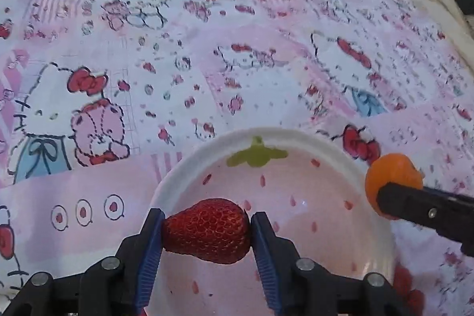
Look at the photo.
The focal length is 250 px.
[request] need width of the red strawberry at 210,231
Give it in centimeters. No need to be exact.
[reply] 4 centimeters
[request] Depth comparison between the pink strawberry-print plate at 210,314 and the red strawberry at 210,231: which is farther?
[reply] the pink strawberry-print plate
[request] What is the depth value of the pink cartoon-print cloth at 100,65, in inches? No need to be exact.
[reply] 8 inches
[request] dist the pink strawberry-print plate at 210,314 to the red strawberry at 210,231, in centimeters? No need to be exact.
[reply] 8 centimeters
